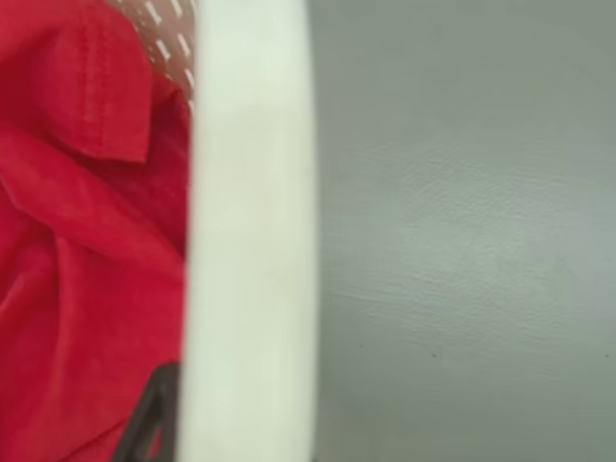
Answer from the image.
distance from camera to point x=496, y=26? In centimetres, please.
Approximately 34.7 centimetres.
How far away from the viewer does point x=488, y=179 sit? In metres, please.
Approximately 0.338 metres.
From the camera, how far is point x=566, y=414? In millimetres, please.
Approximately 318 millimetres.
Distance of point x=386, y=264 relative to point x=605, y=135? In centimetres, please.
Approximately 11.9 centimetres.
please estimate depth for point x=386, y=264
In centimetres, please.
Approximately 33.7 centimetres.
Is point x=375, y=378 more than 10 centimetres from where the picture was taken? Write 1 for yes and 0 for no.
1
